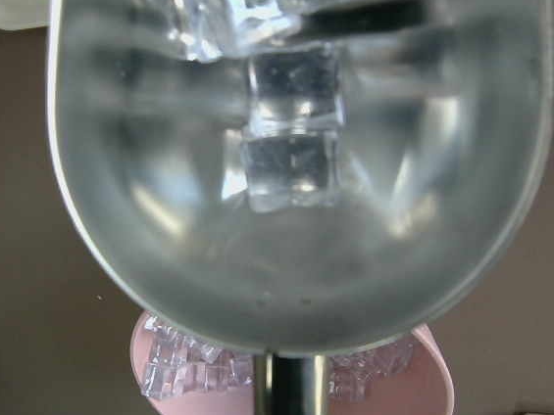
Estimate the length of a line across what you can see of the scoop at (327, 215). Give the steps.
True span ~ 9.9 cm
Opposite edges: (71, 215), (525, 215)
Span in pixels = 525 - 71 = 454 px
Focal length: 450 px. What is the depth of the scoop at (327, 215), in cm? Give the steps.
Depth = focal length * true span / span in pixels = 450 * 9.9 / 454 = 9.8 cm
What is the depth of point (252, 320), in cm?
9.9
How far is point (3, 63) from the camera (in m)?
0.307
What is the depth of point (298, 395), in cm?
9.8
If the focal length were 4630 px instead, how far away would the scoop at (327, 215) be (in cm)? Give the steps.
Depth = focal length * true span / span in pixels = 4630 * 9.9 / 454 = 101.0 cm
